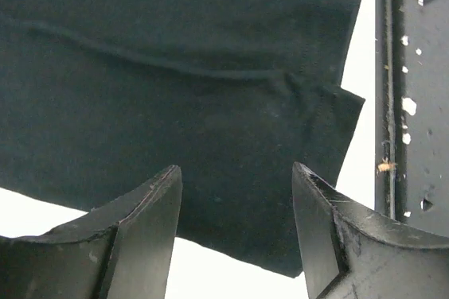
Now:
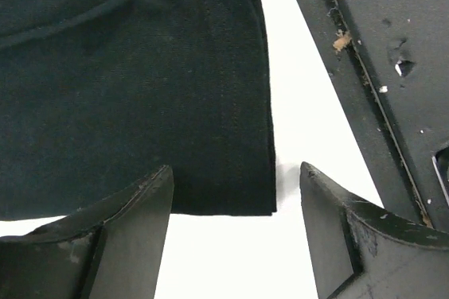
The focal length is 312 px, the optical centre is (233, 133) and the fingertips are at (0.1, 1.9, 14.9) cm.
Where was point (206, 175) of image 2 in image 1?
[257, 229]
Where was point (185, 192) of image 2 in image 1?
[231, 235]
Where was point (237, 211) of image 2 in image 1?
[270, 266]
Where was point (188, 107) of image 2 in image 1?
[266, 171]
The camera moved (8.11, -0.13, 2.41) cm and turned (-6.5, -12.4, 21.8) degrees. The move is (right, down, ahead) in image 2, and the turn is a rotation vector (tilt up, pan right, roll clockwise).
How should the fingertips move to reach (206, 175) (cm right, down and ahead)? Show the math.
In image 1: (257, 229)
Lens distortion: small
Without the rotation = (257, 229) rotated by (6.5, 12.4, -21.8) degrees = (353, 167)
Disparity in x = 353 - 206 = 147 px
Pixels from centre = 353 - 233 = 120 px
Depth = (focal length * move right - pixels from centre * move ahead) / disparity = (312 * 8.11 - 120 * 2.41) / 147 = (2530.32 - 289.2) / 147 = 2241.12 / 147 = 15.2 cm
Right of the camera = (x - centre x) * depth / focal length = (206 - 233) * 15.2 / 312 = -1.3 cm
Down from the camera = (y - centre y) * depth / focal length = (175 - 133) * 15.2 / 312 = 2.0 cm
Offset = (right, down, depth) - fingertips = (-1.3, 2.0, 15.2) - (0.1, 1.9, 14.9) = (-1.4, 0.1, 0.3) cm
Between the fingers? yes
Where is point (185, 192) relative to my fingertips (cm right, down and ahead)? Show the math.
In image 1: (231, 235)
Lens distortion: small
Without the rotation = (231, 235) rotated by (6.5, 12.4, -21.8) degrees = (329, 181)
Disparity in x = 329 - 185 = 144 px
Pixels from centre = 329 - 233 = 96 px
Depth = (focal length * move right - pixels from centre * move ahead) / disparity = (312 * 8.11 - 96 * 2.41) / 144 = (2530.32 - 231.36) / 144 = 2298.96 / 144 = 16.0 cm
Right of the camera = (x - centre x) * depth / focal length = (185 - 233) * 16.0 / 312 = -2.5 cm
Down from the camera = (y - centre y) * depth / focal length = (192 - 133) * 16.0 / 312 = 3.0 cm
Offset = (right, down, depth) - fingertips = (-2.5, 3.0, 16.0) - (0.1, 1.9, 14.9) = (-2.6, 1.1, 1.1) cm
Between the fingers? maybe
